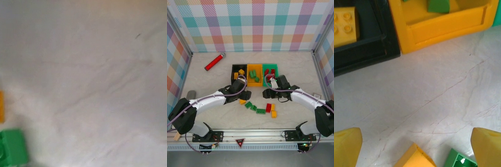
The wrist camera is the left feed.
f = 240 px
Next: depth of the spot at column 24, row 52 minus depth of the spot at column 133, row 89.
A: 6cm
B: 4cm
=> A
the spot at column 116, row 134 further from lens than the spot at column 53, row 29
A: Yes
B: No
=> B
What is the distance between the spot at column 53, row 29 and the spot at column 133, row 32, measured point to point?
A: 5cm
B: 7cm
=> B
